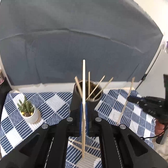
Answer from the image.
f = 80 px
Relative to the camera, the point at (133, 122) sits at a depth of 38.1 cm.
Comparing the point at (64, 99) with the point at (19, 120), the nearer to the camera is the point at (19, 120).
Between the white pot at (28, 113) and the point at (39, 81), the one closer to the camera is the white pot at (28, 113).
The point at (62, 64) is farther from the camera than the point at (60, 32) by 11.9 cm.
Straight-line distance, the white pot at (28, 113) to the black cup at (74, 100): 19.0 cm.
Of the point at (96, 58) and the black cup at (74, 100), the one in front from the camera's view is the black cup at (74, 100).
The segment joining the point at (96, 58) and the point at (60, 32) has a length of 22.8 cm.
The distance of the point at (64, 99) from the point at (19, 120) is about 26.7 cm.
